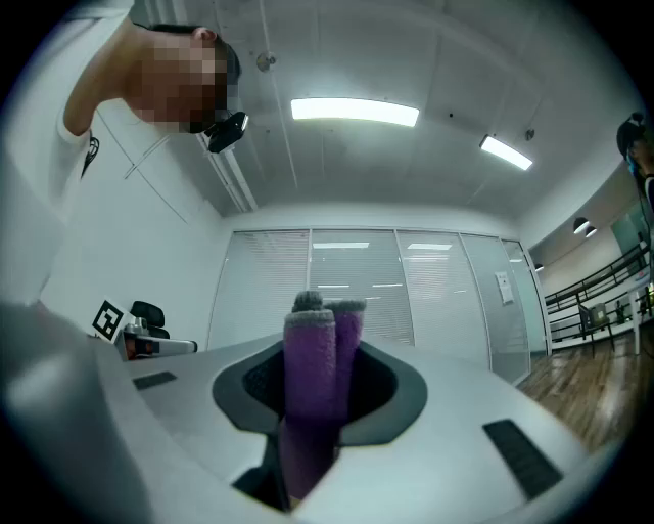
A string stretched from the spot at (429, 164) to the spot at (248, 265) would measure 10.7 feet.
The depth of the spot at (429, 164) exceeds that of the spot at (197, 321) by 2.5 feet.
From the lens, the spot at (459, 266) is about 5.5 feet away.
Relative to the camera, the spot at (417, 205) sits at a depth of 6.9 feet.
